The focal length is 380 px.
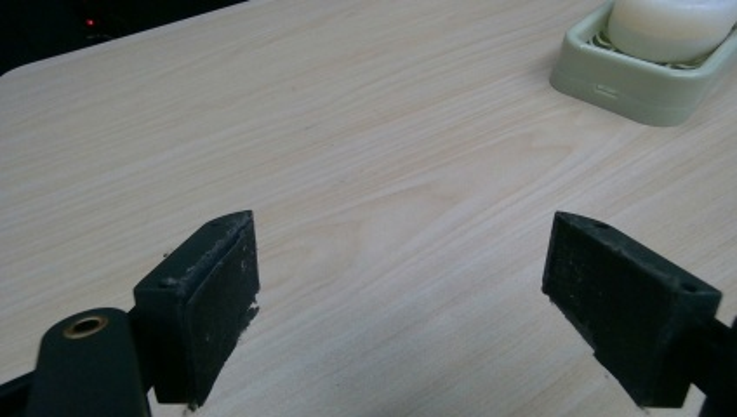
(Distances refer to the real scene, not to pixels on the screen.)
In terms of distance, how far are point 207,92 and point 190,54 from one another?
2.94 inches

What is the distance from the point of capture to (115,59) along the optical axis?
0.347 meters

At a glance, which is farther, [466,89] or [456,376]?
[466,89]

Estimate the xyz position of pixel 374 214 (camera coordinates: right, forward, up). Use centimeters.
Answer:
(0.4, 20.4, -0.4)

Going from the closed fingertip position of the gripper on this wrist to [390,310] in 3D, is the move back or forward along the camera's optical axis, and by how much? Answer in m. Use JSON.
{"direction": "forward", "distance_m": 0.056}

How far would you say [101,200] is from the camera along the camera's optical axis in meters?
0.230

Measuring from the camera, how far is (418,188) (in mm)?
214

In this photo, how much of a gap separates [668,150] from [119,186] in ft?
1.087

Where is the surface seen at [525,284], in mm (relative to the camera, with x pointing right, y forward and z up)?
(73, 171, -35)

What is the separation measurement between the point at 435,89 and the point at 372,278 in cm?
15.9

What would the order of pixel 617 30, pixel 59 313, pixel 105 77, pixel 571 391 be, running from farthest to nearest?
pixel 105 77, pixel 617 30, pixel 59 313, pixel 571 391

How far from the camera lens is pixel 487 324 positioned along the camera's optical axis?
0.528 ft

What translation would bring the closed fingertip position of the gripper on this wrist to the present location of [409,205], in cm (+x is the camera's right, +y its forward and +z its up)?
(1.3, 9.4, 0.8)

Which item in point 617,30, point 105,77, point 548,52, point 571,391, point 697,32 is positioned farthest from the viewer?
point 105,77

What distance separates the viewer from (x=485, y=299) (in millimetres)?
168

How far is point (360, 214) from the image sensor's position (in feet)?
0.673

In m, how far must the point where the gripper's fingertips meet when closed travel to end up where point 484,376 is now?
0.078

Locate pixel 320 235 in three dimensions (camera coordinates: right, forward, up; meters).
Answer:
(-0.024, 0.199, -0.015)

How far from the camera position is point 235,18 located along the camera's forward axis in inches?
14.99

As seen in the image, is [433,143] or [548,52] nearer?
[433,143]

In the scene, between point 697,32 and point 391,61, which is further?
point 391,61

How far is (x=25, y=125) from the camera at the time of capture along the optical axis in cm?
29.0

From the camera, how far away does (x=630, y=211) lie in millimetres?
191

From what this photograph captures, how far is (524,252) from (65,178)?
0.286 m

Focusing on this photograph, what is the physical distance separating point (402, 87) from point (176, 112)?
0.562 feet

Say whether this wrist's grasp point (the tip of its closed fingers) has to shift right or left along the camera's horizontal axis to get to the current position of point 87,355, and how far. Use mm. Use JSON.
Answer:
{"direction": "left", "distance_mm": 52}

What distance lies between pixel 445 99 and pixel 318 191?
0.116 m
